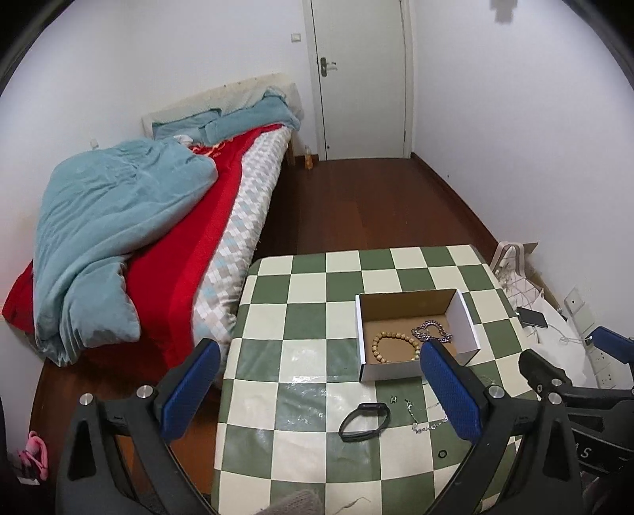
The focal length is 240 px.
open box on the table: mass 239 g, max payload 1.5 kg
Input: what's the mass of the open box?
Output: The open box has a mass of 239 g.
Input: i need the depth for the surface at <229, 418>
Measure in centimeters. A rough figure will do.
Output: About 31 cm.
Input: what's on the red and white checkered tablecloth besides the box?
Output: The checkered cloth is green and white, not red, and it has a black band and a thin silver chain on it.
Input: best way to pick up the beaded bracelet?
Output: Pinch one side of the loop gently and lift straight up.
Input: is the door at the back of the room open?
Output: No, it's shut.
Input: From this vantage point, how far off is the open cardboard box seen at <390, 372>? Measure in centimeters. A rough figure will do.
Output: About 32 cm.
